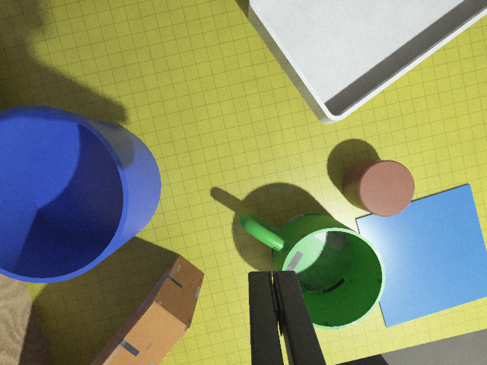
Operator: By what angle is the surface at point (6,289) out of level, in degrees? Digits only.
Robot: 90
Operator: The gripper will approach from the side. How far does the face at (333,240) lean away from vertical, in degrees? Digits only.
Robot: 90
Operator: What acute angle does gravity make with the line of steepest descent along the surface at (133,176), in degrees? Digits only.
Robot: 0
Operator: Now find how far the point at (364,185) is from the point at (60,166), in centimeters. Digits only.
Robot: 24.8
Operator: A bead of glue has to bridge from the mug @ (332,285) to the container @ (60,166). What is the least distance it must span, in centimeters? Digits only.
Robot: 7.0
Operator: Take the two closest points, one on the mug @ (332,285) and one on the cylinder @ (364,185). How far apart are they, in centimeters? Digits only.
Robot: 1.9
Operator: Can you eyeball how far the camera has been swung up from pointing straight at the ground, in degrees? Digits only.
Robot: 5
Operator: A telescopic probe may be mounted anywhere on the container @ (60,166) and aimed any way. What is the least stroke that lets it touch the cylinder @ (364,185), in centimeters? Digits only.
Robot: 15.9
